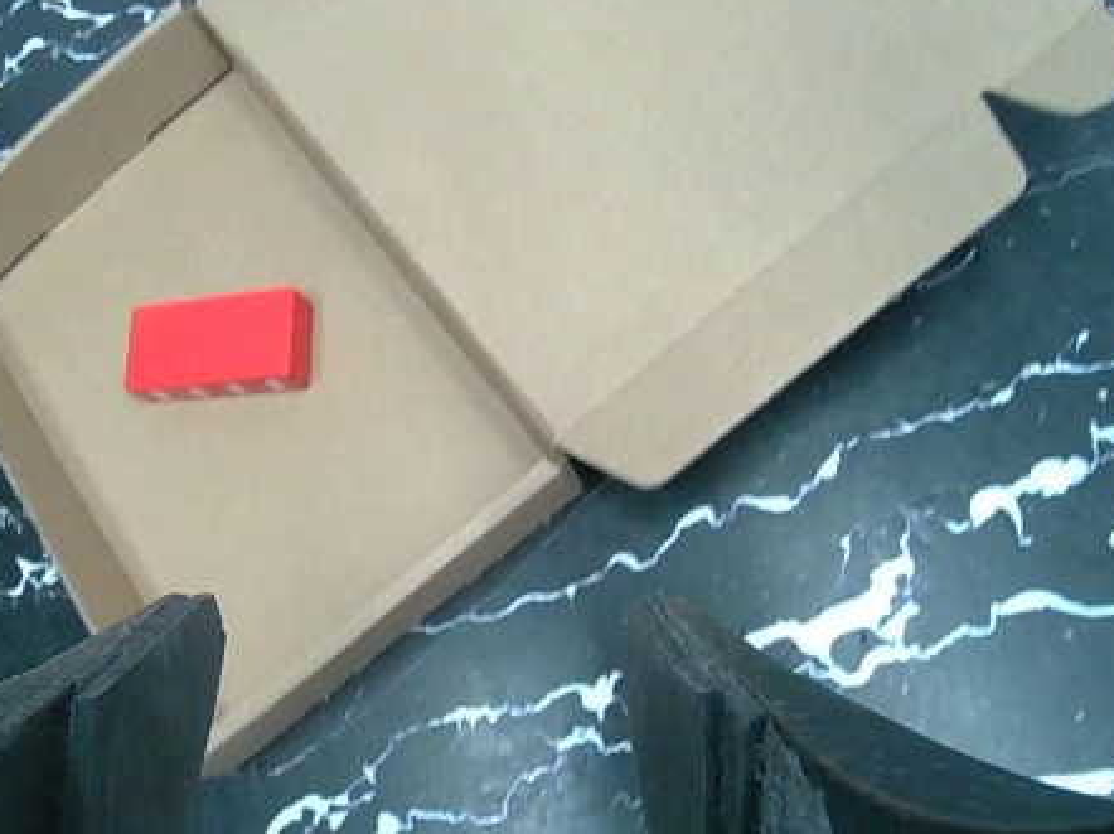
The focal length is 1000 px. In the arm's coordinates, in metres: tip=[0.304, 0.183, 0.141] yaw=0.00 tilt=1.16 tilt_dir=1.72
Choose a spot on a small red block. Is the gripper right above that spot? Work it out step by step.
Small red block: at (228, 343)
Going straight down, the gripper lands at: (575, 677)
Gap right in the image ≈ -0.099 m
Gap up in the image ≈ 0.100 m
Image right, in the arm's axes = (cos(yaw), sin(yaw)) = (cos(0.00), sin(0.00)) = (1.000, 0.000)
Image up, in the arm's axes = (-sin(yaw), cos(yaw)) = (0.000, 1.000)
Move = gap right × image right + gap up × image up = -0.099 × (1.000, 0.000) + 0.100 × (0.000, 1.000) = (-0.099, 0.100) m
Goal = tip + move = (0.304, 0.183) + (-0.099, 0.100) = (0.205, 0.283) m
Distance to move = √((-0.099)² + 0.100²) = 0.141 m
Lined up (within 0.02 m)? 0.141 ≥ 0.02, so no
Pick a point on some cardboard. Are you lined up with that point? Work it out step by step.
Cardboard: at (585, 154)
Going straight down, the gripper lands at: (575, 677)
Gap right in the image ≈ 0.015 m
Gap up in the image ≈ 0.130 m
Image right, in the arm's axes = (cos(yaw), sin(yaw)) = (cos(0.00), sin(0.00)) = (1.000, 0.000)
Image up, in the arm's axes = (-sin(yaw), cos(yaw)) = (0.000, 1.000)
Move = gap right × image right + gap up × image up = 0.015 × (1.000, 0.000) + 0.130 × (0.000, 1.000) = (0.015, 0.130) m
Goal = tip + move = (0.304, 0.183) + (0.015, 0.130) = (0.319, 0.313) m
Distance to move = √(0.015² + 0.130²) = 0.131 m
Lined up (within 0.02 m)? 0.131 ≥ 0.02, so no
